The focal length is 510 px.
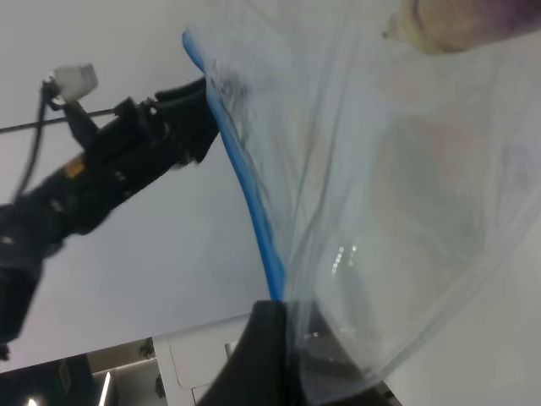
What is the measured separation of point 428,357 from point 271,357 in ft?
1.176

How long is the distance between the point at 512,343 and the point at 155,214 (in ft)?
1.997

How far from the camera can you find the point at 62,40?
2.410 ft

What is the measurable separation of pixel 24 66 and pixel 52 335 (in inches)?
16.56

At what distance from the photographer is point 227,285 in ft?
2.814

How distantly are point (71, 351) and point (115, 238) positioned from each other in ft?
0.683

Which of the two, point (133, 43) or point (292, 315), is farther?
point (133, 43)

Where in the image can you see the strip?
[254,212]

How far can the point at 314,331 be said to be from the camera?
0.099 m

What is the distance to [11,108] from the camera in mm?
761

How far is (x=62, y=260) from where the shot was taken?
2.674 ft

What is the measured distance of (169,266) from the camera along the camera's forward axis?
2.744 ft

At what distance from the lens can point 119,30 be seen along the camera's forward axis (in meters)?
0.736

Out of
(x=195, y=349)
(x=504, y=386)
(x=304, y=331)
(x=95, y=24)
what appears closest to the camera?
(x=304, y=331)

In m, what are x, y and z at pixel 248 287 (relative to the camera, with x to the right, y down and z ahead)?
(-0.039, 0.139, 0.863)

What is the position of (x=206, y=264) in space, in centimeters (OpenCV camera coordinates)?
(-10.7, 9.8, 84.1)

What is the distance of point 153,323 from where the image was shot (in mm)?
861

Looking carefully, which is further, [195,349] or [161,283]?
[195,349]
